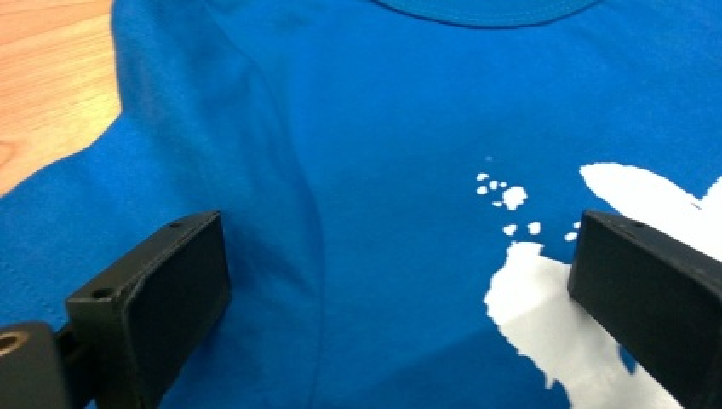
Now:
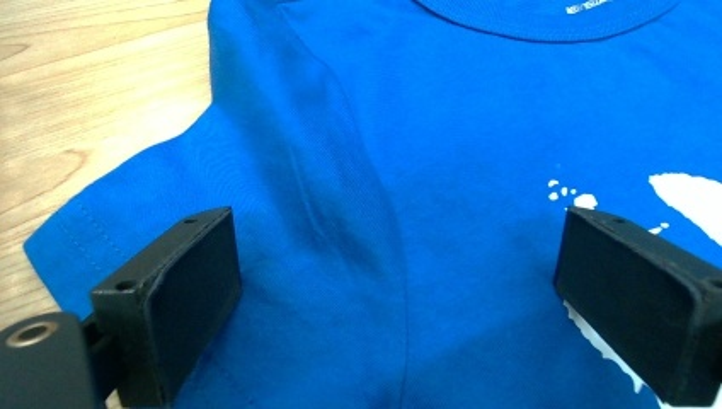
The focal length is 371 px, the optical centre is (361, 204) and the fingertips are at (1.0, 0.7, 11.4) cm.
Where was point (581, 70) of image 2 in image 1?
[520, 56]
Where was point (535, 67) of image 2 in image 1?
[474, 53]
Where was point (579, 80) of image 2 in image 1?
[517, 67]
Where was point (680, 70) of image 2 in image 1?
[620, 55]
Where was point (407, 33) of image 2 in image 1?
[342, 21]
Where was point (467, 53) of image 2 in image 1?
[405, 40]
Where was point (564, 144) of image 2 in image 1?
[495, 135]
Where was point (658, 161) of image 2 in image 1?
[590, 150]
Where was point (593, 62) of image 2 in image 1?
[533, 47]
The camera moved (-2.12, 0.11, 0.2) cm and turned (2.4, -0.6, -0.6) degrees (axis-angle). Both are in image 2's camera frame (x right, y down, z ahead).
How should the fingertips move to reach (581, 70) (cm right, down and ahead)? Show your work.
Match in image 1: (520, 56)
Lens distortion: small
Without the rotation = (520, 56) rotated by (-2.4, 0.6, 0.6) degrees = (524, 75)
Shift in x = 524 - 581 = -57 px
Pixels from centre = 524 - 361 = 163 px
Depth = (focal length * move right - pixels from centre * move ahead) / shift = (371 * (-2.12) - 163 * 0.2) / (-57) = (-786.52 - 32.6) / (-57) = -819.12 / (-57) = 14.4 cm
Right of the camera = (x - centre x) * depth / focal length = (581 - 361) * 14.4 / 371 = 8.5 cm
Down from the camera = (y - centre y) * depth / focal length = (70 - 204) * 14.4 / 371 = -5.2 cm
From the fingertips = (right, down, depth) - fingertips = (8.5, -5.2, 14.4) - (1.0, 0.7, 11.4) = (7.5, -5.9, 3.0) cm
If I closed now, would that point be between the fingertips? no
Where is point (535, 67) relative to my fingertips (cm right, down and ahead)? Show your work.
Match in image 1: (474, 53)
Lens distortion: small
Without the rotation = (474, 53) rotated by (-2.4, 0.6, 0.6) degrees = (478, 72)
Shift in x = 478 - 535 = -57 px
Pixels from centre = 478 - 361 = 117 px
Depth = (focal length * move right - pixels from centre * move ahead) / shift = (371 * (-2.12) - 117 * 0.2) / (-57) = (-786.52 - 23.4) / (-57) = -809.92 / (-57) = 14.2 cm
Right of the camera = (x - centre x) * depth / focal length = (535 - 361) * 14.2 / 371 = 6.7 cm
Down from the camera = (y - centre y) * depth / focal length = (67 - 204) * 14.2 / 371 = -5.2 cm
From the fingertips = (right, down, depth) - fingertips = (6.7, -5.2, 14.2) - (1.0, 0.7, 11.4) = (5.7, -5.9, 2.8) cm
If I closed now, would that point be between the fingertips? no
